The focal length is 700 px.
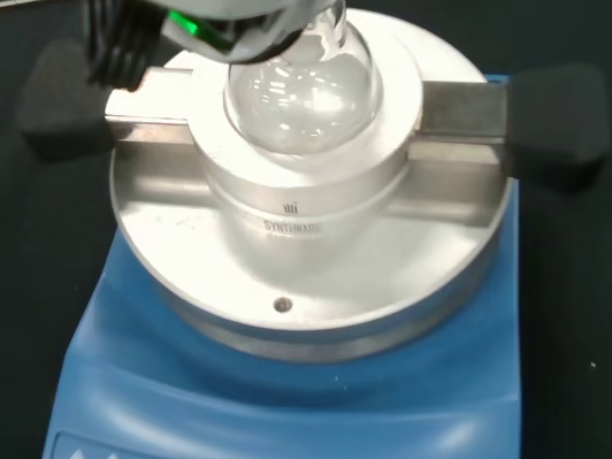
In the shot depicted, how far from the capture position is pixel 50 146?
254mm

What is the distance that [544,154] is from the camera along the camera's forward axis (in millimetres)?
224

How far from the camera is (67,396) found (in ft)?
0.845

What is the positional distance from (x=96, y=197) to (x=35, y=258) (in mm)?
42

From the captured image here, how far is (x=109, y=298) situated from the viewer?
0.918 ft

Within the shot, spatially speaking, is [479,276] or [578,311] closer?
[479,276]

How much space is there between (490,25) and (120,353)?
0.282 metres

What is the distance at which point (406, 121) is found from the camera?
0.745 feet

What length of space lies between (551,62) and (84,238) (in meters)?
0.268

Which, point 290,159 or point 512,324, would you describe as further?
point 512,324

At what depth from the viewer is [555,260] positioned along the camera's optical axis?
32.9 centimetres

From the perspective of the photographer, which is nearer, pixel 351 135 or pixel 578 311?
pixel 351 135

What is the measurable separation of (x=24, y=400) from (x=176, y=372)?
3.54 inches

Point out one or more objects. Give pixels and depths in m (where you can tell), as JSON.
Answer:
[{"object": "round metal block", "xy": [293, 257], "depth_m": 0.246}, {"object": "small clear round flask", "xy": [305, 89]}, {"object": "blue heater", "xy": [293, 410], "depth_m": 0.247}]

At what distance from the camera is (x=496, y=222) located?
24.6cm

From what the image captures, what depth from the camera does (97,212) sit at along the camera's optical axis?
356mm

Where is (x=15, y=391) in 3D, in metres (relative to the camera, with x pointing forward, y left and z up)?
(0.309, 0.126, -0.071)

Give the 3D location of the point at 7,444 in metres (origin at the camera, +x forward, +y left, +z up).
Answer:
(0.297, 0.125, -0.090)
